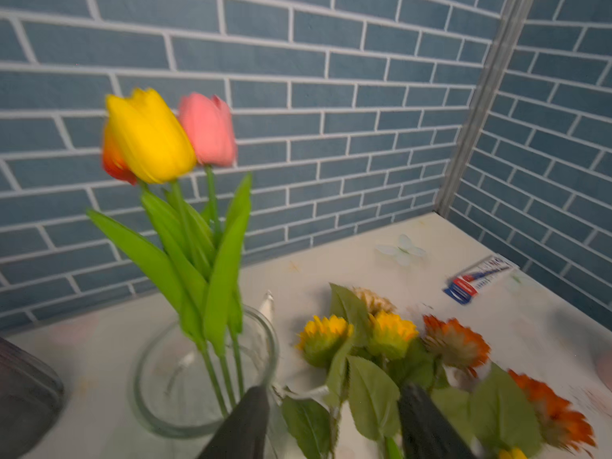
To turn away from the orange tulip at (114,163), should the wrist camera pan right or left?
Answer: Right
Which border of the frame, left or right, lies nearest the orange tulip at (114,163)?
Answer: Left
